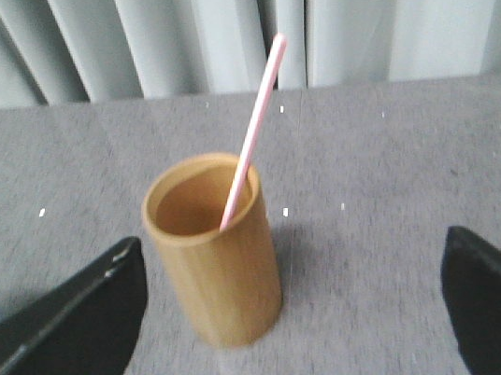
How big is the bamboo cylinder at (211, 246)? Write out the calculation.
Physical size ≈ 14.6 cm
Endpoints: (193, 157), (231, 346)
Apparent size = √((231 - 193)² + (346 - 157)²) = 193 px
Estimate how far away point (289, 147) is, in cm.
55.1
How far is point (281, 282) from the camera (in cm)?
40.3
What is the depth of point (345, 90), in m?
0.64
